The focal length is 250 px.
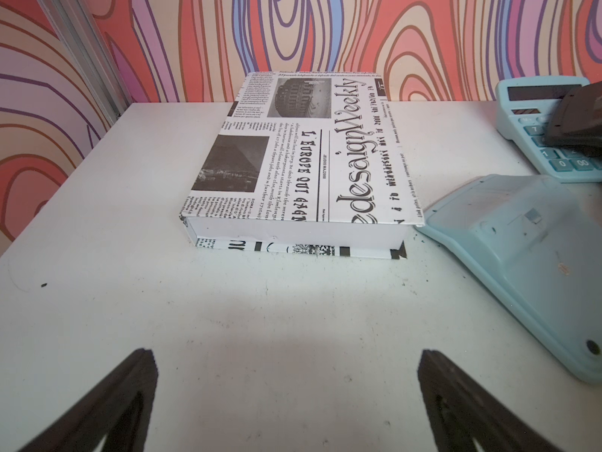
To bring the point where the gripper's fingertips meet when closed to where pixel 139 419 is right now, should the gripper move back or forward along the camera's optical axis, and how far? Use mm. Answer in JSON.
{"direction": "back", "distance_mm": 19}

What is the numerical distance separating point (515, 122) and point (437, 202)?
0.521ft

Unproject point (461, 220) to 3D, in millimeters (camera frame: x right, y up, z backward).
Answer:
(126, 4, -199)

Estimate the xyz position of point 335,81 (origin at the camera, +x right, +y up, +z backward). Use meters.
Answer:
(0.043, 0.170, -0.317)

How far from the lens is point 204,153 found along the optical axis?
0.296 metres

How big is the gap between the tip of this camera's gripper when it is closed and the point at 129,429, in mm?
54

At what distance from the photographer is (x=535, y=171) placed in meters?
0.277

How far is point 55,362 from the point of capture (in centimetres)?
16.4

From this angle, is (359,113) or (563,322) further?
(359,113)

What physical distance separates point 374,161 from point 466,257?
0.100 m

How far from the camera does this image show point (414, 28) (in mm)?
344

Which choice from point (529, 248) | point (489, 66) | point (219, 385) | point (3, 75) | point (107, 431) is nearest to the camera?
point (107, 431)

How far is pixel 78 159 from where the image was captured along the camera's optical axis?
33.8 centimetres

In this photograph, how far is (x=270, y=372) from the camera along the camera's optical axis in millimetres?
160

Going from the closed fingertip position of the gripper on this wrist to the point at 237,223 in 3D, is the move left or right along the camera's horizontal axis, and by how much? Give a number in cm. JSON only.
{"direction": "left", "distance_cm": 4.7}

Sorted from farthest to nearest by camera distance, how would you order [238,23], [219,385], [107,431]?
1. [238,23]
2. [219,385]
3. [107,431]

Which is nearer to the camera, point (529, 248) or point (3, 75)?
point (529, 248)

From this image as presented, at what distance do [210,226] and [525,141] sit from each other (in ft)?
1.133

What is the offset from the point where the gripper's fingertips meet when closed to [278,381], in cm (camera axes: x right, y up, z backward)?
(-1.3, -4.0, -6.1)

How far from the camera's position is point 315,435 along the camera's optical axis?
0.141 metres

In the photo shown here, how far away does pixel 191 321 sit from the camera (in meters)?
0.179

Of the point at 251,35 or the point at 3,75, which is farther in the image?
the point at 251,35

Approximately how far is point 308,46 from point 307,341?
0.365 metres

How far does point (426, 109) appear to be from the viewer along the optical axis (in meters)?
0.355

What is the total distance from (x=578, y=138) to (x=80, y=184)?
0.513 m

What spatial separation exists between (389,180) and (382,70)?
0.264 meters

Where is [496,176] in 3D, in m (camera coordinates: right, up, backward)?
(0.196, 0.047, -0.253)
